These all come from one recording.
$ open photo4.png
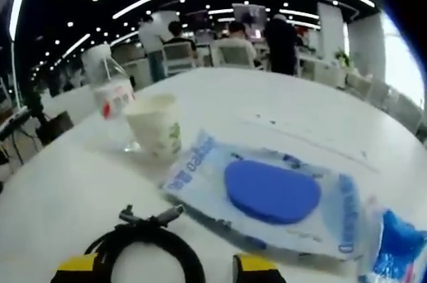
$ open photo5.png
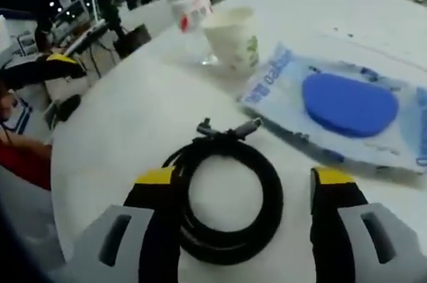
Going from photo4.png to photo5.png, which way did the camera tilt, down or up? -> down
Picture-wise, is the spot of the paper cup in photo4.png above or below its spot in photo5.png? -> below
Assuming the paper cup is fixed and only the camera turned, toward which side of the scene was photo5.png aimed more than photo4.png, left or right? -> left
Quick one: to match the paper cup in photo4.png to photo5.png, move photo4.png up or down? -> up
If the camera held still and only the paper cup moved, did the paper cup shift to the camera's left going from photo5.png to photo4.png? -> yes
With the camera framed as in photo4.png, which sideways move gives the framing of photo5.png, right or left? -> left
